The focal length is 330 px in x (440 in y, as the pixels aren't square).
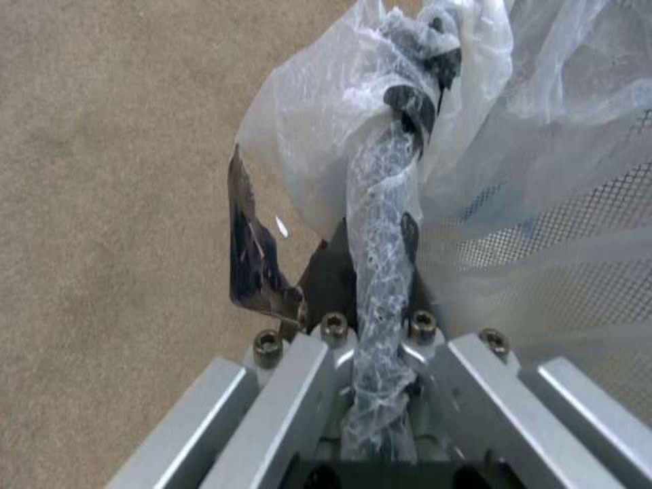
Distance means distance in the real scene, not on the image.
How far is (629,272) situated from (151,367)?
1.352 ft

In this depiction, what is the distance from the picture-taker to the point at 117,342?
36.4 cm

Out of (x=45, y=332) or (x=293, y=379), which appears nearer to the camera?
(x=293, y=379)

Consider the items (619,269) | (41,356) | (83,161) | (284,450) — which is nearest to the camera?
(284,450)

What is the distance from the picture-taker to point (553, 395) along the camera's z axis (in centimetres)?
7.8

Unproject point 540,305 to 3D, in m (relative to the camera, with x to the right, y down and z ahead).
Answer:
(0.134, 0.027, 0.208)

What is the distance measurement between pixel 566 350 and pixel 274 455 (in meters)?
0.21

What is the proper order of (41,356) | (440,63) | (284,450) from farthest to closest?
(41,356) → (440,63) → (284,450)

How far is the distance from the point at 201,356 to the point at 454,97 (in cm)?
34.7

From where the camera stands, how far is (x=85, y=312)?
0.36 metres

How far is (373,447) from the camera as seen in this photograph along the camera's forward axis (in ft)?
0.32

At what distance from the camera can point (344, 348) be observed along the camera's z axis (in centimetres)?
10.0

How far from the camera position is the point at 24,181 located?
39.2 centimetres

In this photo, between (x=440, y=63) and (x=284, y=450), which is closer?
(x=284, y=450)

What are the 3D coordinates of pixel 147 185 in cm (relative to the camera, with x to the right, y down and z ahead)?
(-23.3, -6.0, 42.9)

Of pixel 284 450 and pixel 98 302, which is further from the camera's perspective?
pixel 98 302

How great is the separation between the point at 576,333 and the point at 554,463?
0.17m

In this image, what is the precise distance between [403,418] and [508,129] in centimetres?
12.2

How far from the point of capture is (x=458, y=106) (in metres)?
0.13

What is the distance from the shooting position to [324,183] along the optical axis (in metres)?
0.14

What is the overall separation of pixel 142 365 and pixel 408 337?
35.4 cm

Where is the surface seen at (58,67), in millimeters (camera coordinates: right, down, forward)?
(-368, -185, 448)

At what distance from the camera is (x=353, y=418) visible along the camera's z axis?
0.10 meters
